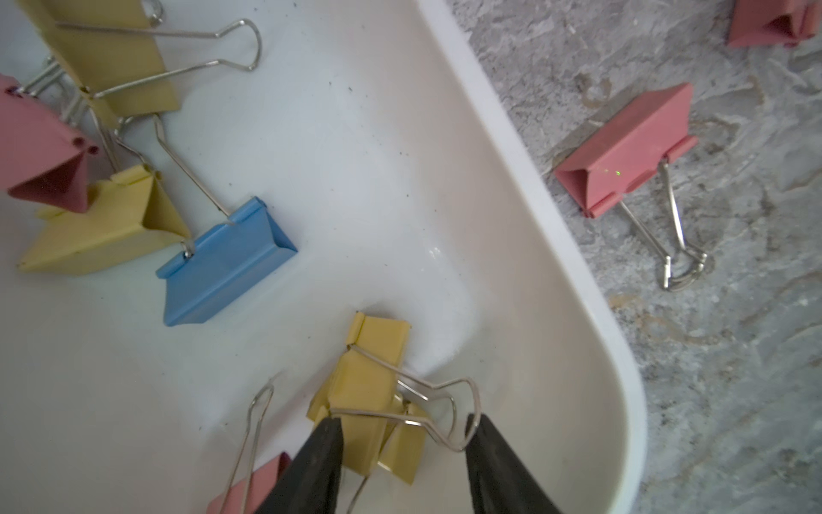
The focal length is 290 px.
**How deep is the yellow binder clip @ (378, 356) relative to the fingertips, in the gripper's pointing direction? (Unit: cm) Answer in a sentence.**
The approach depth from the fingertips to the yellow binder clip @ (378, 356) is about 1.9 cm.

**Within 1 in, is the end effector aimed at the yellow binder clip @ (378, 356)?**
Yep

